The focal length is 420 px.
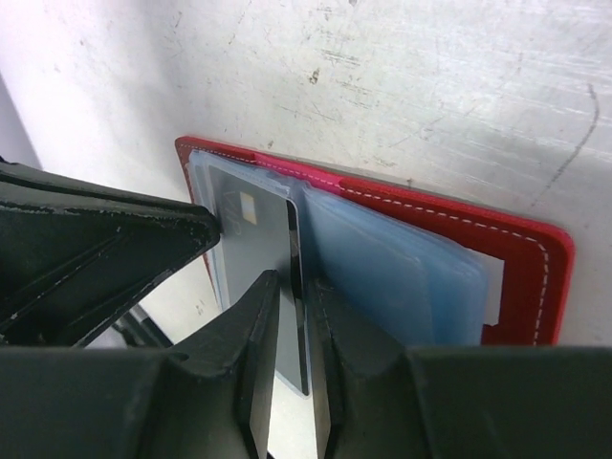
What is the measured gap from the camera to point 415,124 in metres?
0.096

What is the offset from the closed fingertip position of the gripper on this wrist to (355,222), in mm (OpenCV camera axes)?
(19, -20, -33)

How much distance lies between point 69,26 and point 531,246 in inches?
10.15

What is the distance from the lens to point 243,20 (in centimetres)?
12.3

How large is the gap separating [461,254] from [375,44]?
0.171ft

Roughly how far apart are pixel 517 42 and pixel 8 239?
15.3cm

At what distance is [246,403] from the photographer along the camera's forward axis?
61mm

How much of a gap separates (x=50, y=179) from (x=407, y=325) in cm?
13.2

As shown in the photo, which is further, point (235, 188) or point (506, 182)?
point (235, 188)

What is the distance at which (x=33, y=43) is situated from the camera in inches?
11.63

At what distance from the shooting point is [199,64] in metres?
0.150

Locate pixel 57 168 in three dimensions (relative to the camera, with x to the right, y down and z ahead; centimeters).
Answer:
(-26.2, -6.4, 43.1)

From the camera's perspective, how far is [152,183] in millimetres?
240

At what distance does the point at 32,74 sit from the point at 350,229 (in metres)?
0.346

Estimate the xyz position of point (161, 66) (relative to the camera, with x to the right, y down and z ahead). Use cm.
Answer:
(-6.1, -6.8, 17.2)

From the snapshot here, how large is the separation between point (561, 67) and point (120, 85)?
20.6 centimetres

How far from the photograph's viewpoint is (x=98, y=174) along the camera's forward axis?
32.4 centimetres

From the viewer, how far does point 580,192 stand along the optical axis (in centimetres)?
7.6

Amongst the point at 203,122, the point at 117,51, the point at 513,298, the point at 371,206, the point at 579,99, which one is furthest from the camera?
the point at 117,51

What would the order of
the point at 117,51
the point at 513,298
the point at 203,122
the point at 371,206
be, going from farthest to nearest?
the point at 117,51 > the point at 203,122 > the point at 371,206 > the point at 513,298

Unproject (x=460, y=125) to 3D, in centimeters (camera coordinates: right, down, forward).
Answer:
(3.3, -2.2, 8.8)

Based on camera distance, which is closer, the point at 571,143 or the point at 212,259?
the point at 571,143

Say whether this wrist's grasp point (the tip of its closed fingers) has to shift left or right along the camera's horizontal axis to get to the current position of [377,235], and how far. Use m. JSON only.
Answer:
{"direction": "right", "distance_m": 0.024}

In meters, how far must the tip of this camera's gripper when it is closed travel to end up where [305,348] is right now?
0.032

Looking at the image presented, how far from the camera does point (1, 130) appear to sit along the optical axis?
49.8 cm

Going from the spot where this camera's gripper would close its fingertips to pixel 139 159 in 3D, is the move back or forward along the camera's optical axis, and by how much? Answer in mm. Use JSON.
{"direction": "forward", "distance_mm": 90}

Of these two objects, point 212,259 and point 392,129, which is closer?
point 392,129
